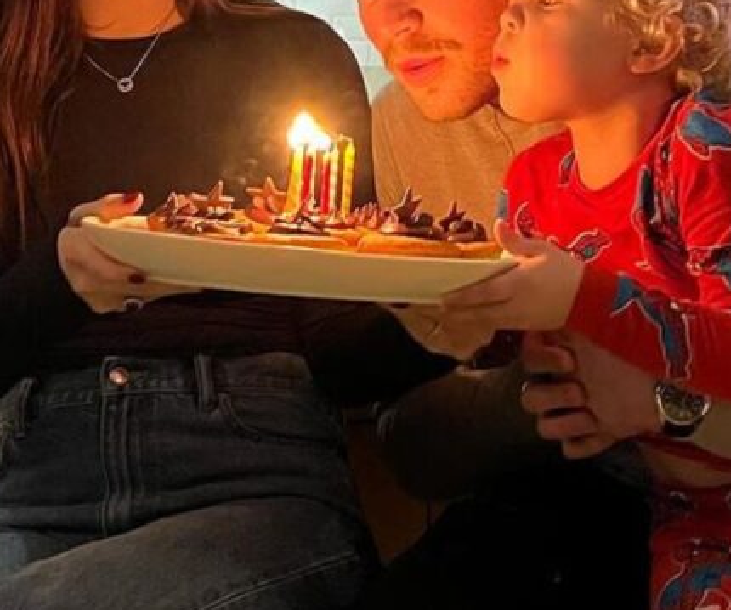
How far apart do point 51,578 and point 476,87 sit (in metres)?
0.54

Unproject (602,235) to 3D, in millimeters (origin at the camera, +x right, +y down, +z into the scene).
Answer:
(178, -52, 1268)

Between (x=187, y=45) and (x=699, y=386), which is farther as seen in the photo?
(x=187, y=45)

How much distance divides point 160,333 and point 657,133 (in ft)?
1.46

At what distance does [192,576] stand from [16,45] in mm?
522

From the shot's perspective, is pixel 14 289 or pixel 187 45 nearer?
pixel 14 289

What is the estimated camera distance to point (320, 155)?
127 centimetres

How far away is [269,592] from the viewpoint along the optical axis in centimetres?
124

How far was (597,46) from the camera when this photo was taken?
49.4 inches

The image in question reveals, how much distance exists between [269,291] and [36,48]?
50 centimetres

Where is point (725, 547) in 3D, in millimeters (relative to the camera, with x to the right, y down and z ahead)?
(257, 174, 1200)

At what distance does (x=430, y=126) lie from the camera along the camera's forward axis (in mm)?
1514

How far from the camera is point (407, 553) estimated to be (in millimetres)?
1342

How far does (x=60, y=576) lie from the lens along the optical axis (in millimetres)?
1171

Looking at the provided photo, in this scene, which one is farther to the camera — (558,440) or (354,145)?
(354,145)

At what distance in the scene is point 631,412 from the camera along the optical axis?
3.82 feet

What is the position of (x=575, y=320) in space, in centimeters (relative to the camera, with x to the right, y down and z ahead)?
(14, 1, 112)

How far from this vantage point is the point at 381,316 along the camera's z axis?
4.61ft

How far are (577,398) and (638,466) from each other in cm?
19

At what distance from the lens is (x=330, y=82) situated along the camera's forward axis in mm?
1527
